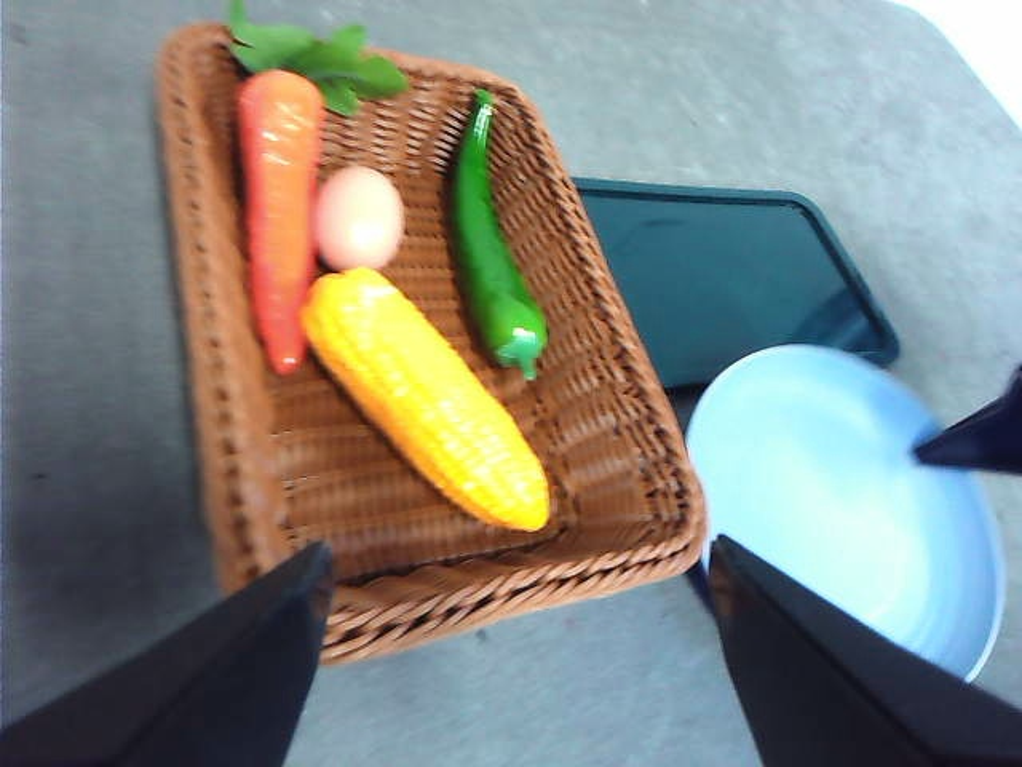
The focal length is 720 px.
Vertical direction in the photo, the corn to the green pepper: up.
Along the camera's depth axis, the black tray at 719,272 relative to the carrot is farther.
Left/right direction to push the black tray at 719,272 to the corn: left.
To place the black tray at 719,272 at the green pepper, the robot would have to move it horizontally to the left in the image.
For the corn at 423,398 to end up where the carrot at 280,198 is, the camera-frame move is 6.8 centimetres left, 8.9 centimetres up and 3.0 centimetres forward.
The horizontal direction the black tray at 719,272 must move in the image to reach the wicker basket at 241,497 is left.
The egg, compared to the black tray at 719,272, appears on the left side in the image.
